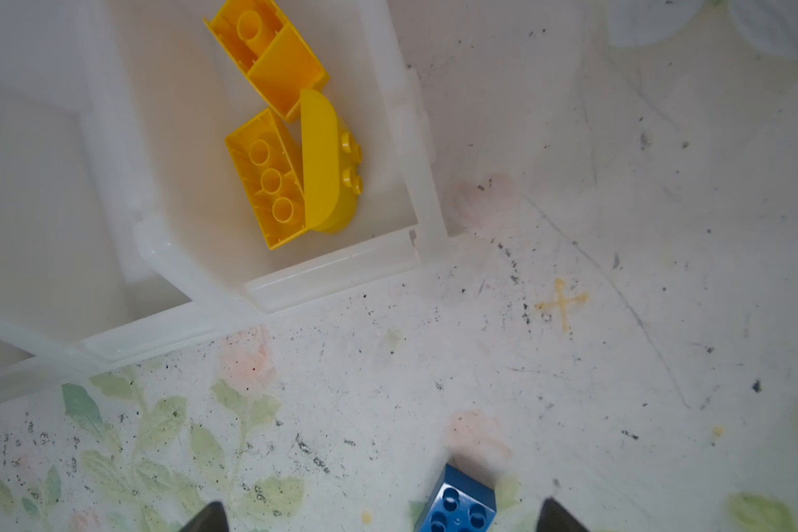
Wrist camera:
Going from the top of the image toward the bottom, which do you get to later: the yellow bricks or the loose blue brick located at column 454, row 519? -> the loose blue brick
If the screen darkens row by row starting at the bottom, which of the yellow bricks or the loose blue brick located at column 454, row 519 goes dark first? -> the loose blue brick
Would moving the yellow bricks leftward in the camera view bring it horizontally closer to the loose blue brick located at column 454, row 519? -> no
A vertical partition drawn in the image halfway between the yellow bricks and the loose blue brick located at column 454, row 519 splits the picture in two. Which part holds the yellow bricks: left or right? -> left
